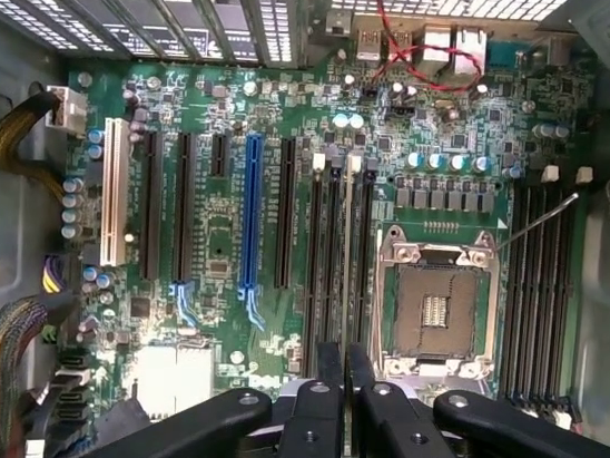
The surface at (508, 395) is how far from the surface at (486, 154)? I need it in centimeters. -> About 15.1 cm
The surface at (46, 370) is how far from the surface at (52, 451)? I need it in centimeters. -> About 4.8 cm
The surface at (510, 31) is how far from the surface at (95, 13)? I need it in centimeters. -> About 21.4 cm
